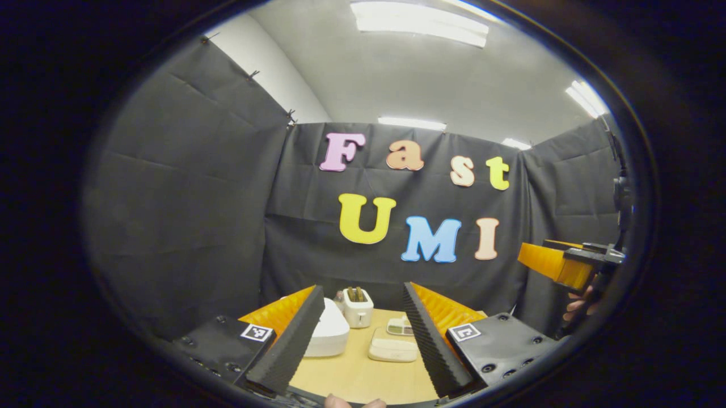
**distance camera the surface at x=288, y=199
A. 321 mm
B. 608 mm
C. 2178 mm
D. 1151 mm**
D. 1151 mm

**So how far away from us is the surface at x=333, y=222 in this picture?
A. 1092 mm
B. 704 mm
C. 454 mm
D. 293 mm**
A. 1092 mm

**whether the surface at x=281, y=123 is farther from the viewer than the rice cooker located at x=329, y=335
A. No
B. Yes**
B. Yes

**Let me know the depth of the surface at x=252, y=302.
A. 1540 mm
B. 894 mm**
B. 894 mm

